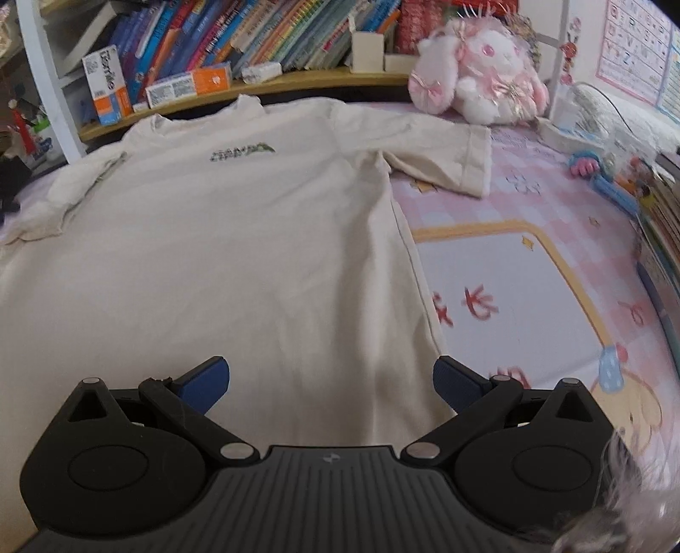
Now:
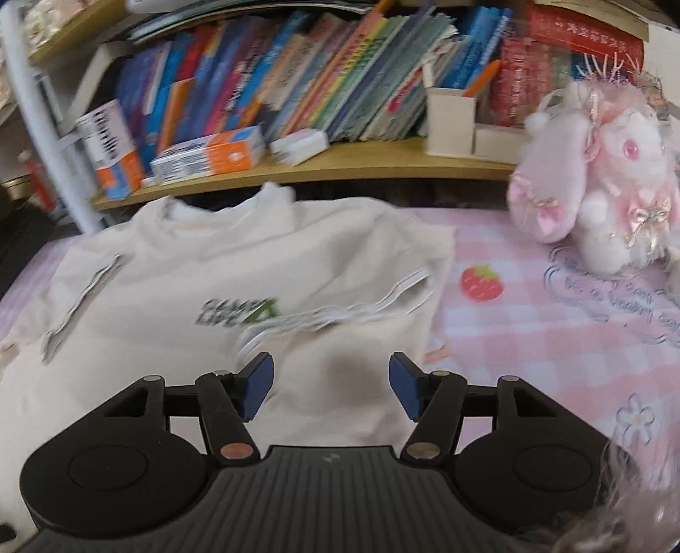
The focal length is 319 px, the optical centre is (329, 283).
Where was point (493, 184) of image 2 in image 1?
[400, 87]
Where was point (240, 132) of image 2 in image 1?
[216, 66]
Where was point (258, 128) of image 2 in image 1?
[228, 64]
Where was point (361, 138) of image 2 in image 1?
[305, 68]
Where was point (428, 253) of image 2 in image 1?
[359, 119]
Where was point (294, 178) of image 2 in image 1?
[261, 91]
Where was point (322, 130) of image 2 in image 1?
[278, 62]
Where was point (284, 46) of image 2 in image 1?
[253, 5]
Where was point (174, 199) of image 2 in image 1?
[162, 116]
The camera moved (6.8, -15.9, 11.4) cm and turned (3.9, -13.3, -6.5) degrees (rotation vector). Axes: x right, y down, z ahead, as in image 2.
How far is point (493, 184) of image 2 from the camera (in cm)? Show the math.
Match in image 1: (400, 87)
Lens distortion: too large to triangulate
Depth by eye ≈ 31.6 cm
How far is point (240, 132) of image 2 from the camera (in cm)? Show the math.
Match in image 1: (216, 66)
Lens distortion: too large to triangulate
Depth by eye ≈ 35.4 cm
